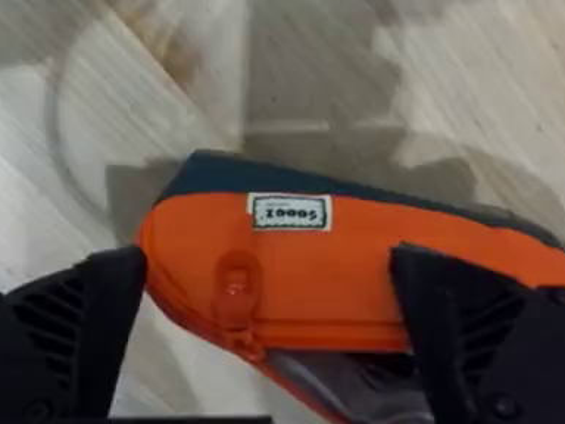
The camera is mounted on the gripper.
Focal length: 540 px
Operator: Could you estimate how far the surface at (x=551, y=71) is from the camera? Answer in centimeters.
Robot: 26.2 centimeters.
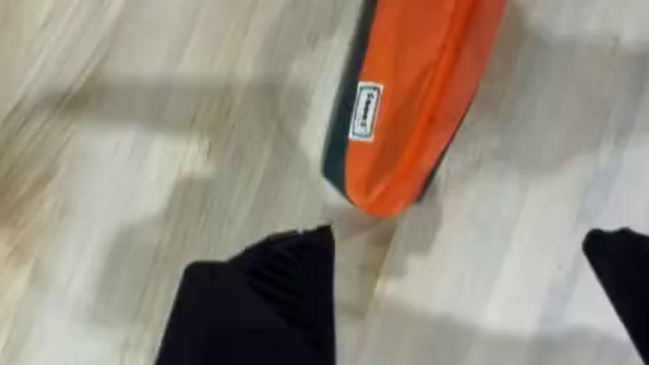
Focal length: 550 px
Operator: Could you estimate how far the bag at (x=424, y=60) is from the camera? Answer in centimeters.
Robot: 32.3 centimeters.
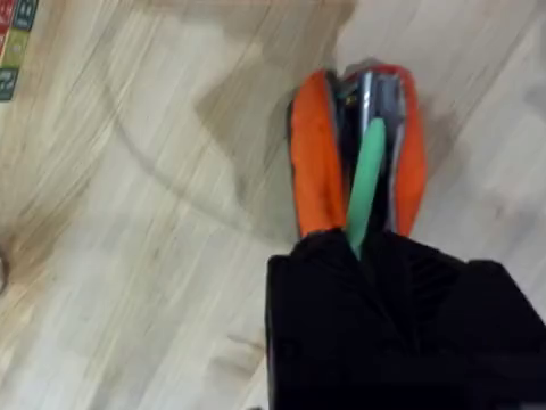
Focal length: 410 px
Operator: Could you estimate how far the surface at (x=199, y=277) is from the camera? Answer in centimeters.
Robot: 40.0 centimeters.
